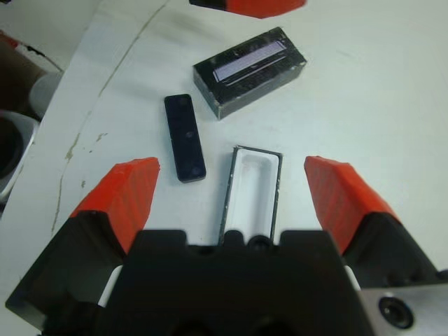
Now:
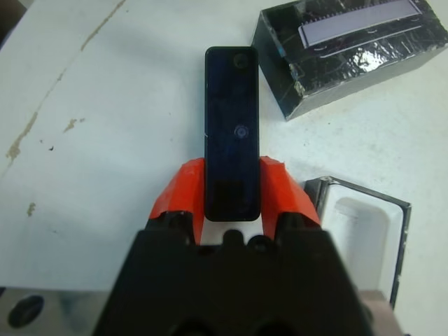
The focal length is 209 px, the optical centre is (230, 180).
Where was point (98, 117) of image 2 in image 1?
[113, 131]
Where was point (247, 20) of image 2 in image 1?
[190, 67]
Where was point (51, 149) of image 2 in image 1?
[90, 152]
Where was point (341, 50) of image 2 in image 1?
[238, 80]
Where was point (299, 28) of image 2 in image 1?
[213, 72]
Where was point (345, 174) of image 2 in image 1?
[254, 144]
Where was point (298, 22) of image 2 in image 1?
[212, 68]
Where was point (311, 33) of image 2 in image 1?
[220, 73]
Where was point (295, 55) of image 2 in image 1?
[212, 86]
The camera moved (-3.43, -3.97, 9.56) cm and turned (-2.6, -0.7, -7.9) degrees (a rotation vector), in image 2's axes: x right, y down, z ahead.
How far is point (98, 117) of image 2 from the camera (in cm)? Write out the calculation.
In image 1: (113, 131)
Lens distortion: small
With the camera's turn undone = (113, 131) rotated by (2.6, 0.7, 7.9) degrees = (123, 106)
Shift in x = 123 - 98 = 25 px
Pixels from centre = 123 - 230 = -107 px
Depth = (focal length × move right - pixels from centre × move ahead) / shift = (209 × (-3.43) - (-107) × 9.56) / 25 = (-716.87 - (-1022.92)) / 25 = 306.05 / 25 = 12.2 cm
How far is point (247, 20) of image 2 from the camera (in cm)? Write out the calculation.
In image 1: (190, 67)
Lens distortion: small
With the camera's turn undone = (190, 67) rotated by (2.6, 0.7, 7.9) degrees = (209, 50)
Shift in x = 209 - 247 = -38 px
Pixels from centre = 209 - 230 = -21 px
Depth = (focal length × move right - pixels from centre × move ahead) / shift = (209 × (-3.43) - (-21) × 9.56) / (-38) = (-716.87 - (-200.76)) / (-38) = -516.11 / (-38) = 13.6 cm
